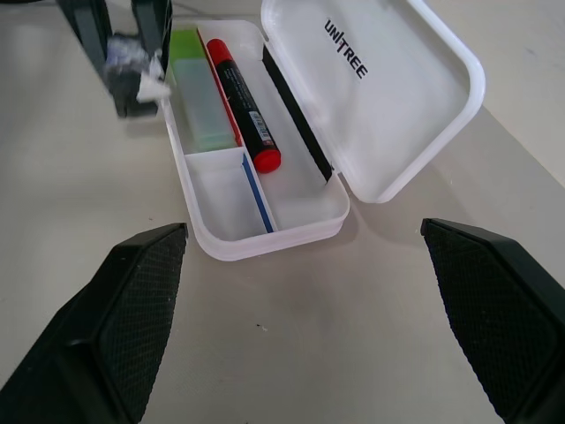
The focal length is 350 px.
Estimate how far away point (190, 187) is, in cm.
18.0
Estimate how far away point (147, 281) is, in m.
0.07
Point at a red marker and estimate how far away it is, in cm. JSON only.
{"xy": [259, 143], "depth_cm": 21.2}
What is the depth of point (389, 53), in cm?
18.4
